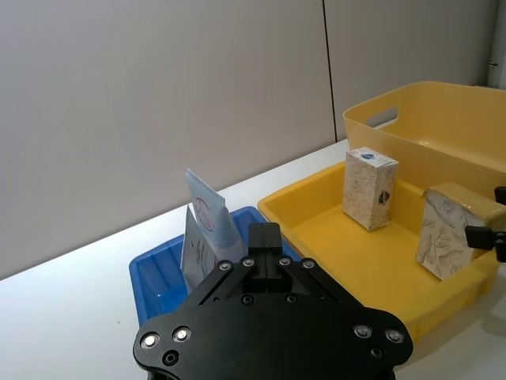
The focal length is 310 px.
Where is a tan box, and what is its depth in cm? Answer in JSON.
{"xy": [369, 173], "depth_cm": 39.6}
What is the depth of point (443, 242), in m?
0.317
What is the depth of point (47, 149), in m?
0.460
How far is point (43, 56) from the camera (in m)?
0.411
